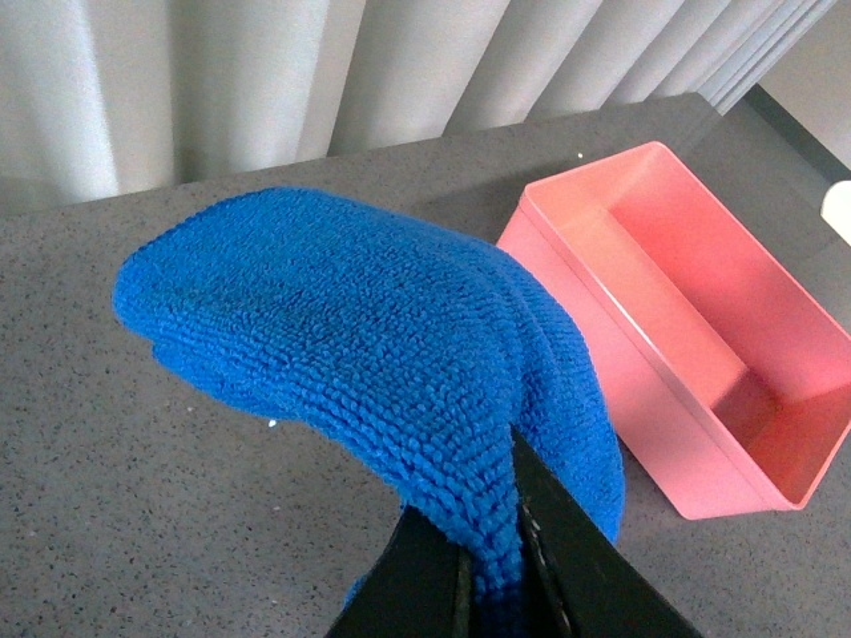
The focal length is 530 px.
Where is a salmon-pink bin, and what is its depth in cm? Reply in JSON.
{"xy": [722, 364], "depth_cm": 58.5}
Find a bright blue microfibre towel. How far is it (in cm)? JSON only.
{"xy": [376, 326], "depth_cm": 9.4}
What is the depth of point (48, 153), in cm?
39.8
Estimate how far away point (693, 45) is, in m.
0.796
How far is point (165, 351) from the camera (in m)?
0.110
